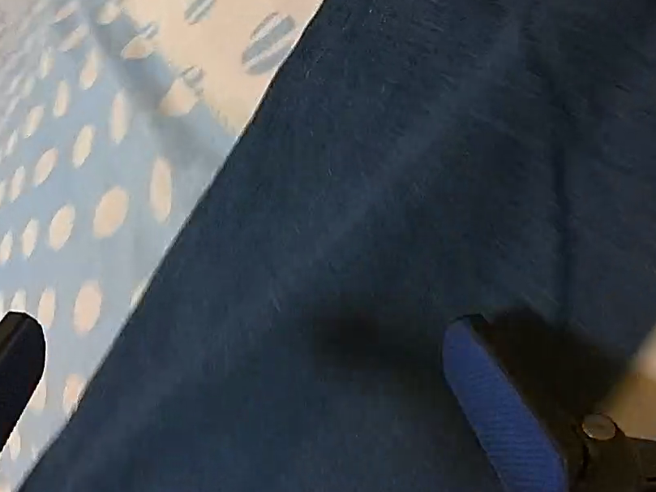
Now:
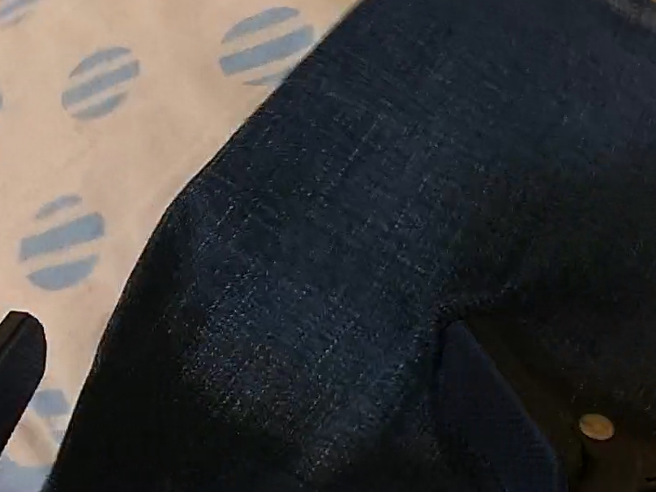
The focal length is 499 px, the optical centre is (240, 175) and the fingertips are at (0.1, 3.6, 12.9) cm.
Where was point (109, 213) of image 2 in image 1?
[297, 13]
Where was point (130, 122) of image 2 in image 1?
out of view
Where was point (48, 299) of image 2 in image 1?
[261, 78]
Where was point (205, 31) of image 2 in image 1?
out of view
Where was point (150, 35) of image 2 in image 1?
out of view
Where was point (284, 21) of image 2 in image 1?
out of view
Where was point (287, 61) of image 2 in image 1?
out of view
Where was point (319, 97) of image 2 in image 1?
out of view
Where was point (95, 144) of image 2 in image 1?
out of view
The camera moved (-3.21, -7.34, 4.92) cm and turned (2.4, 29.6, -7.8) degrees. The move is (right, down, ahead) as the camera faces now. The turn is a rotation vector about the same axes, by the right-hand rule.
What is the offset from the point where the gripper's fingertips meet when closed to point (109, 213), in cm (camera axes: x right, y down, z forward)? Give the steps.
In image 1: (297, 13)
Lens distortion: small
Without the rotation = (297, 13) rotated by (-2.4, -29.6, 7.8) degrees = (52, 17)
Shift in y = 17 − 213 = -196 px
Pixels from centre = 17 − 175 = -158 px
Depth = (focal length × move down − pixels from centre × move ahead) ÷ shift = (499 × (-7.34) − (-158) × 4.92) ÷ (-196) = (-3662.66 − (-777.36)) ÷ (-196) = -2885.3 ÷ (-196) = 14.7 cm
Right of the camera = (x − centre x) × depth ÷ focal length = (109 − 240) × 14.7 ÷ 499 = -3.9 cm
Down from the camera = (y − centre y) × depth ÷ focal length = (213 − 175) × 14.7 ÷ 499 = 1.1 cm
Offset = (right, down, depth) − fingertips = (-3.9, 1.1, 14.7) − (0.1, 3.6, 12.9) = (-4.0, -2.5, 1.8) cm
Between the fingers? no
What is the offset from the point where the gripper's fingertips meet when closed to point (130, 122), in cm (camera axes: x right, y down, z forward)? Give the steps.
In image 1: out of view, so can't triangulate
Estimated depth ≈ 15.2 cm
Right of the camera = (x − centre x) × depth ÷ focal length = (130 − 240) × 15.2 ÷ 499 = -3.4 cm
Down from the camera = (y − centre y) × depth ÷ focal length = (122 − 175) × 15.2 ÷ 499 = -1.6 cm
Offset = (right, down, depth) − fingertips = (-3.4, -1.6, 15.2) − (0.1, 3.6, 12.9) = (-3.5, -5.2, 2.3) cm
Between the fingers? no
